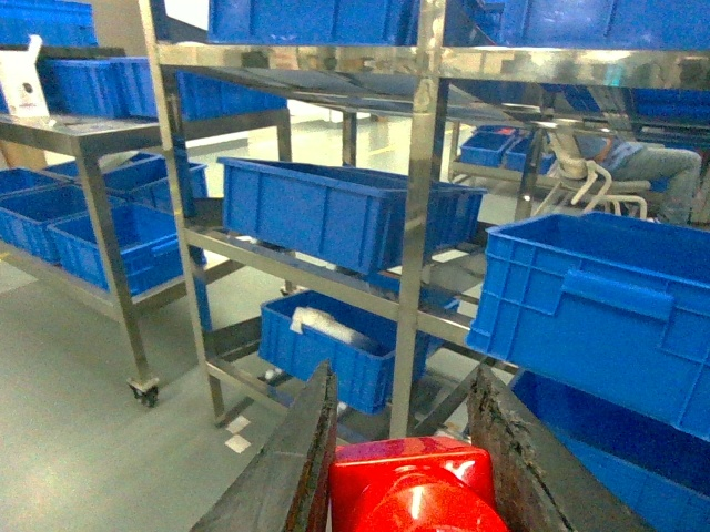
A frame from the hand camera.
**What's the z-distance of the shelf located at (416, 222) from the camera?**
28.4 inches

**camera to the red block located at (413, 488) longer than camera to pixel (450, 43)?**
no

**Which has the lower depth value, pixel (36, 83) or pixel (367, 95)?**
pixel (367, 95)

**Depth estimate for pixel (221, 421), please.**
55.7 inches

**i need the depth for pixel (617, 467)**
32.6 inches

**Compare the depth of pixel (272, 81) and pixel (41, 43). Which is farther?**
pixel (41, 43)

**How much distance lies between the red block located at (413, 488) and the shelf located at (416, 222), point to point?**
26.1 inches

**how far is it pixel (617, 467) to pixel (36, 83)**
76.7 inches

